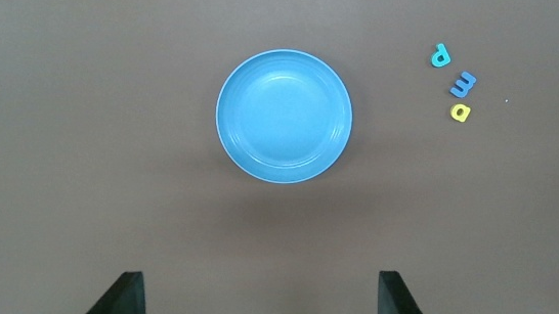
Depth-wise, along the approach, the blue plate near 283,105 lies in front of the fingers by 43.8 cm.
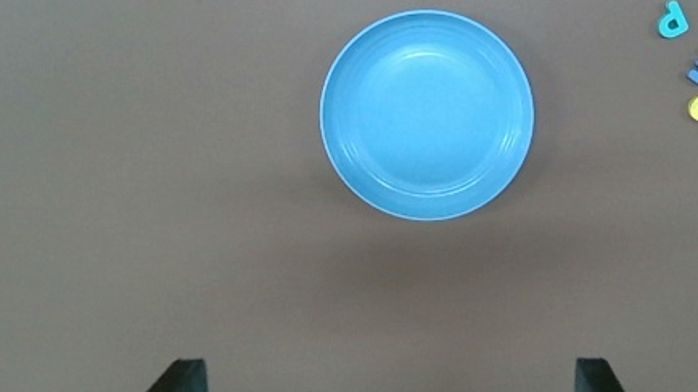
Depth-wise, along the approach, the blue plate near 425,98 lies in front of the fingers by 43.8 cm.
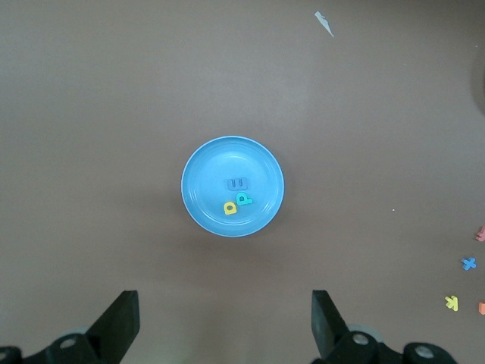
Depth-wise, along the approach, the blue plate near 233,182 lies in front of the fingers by 42.6 cm.
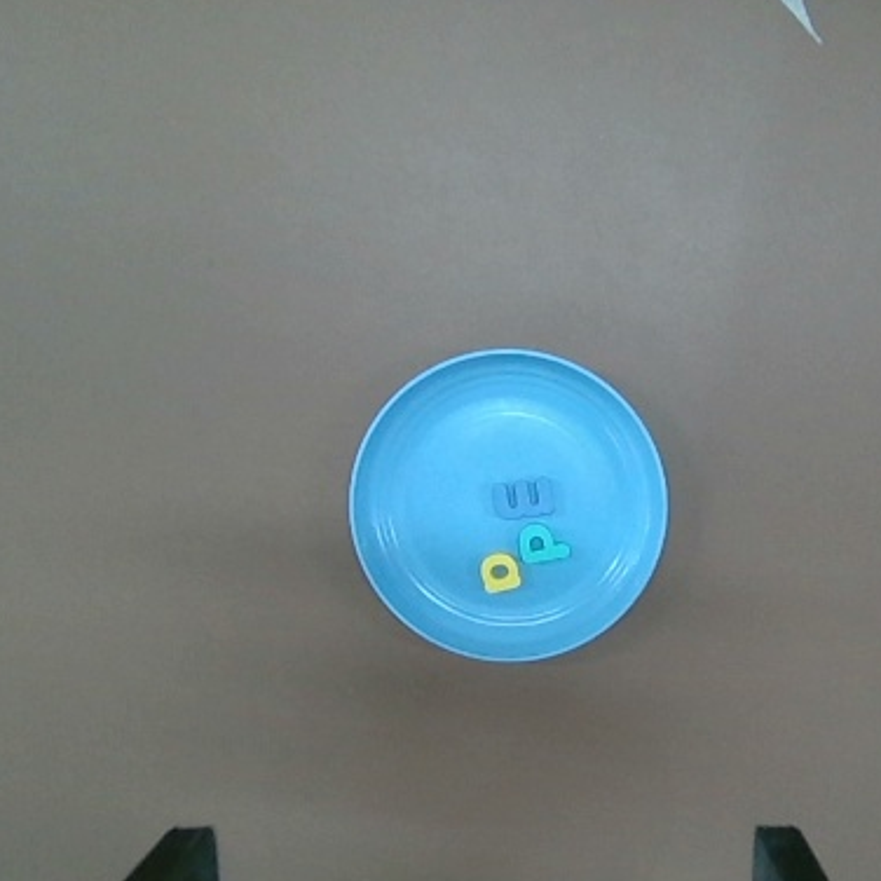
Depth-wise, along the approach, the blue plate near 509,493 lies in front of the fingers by 42.6 cm.
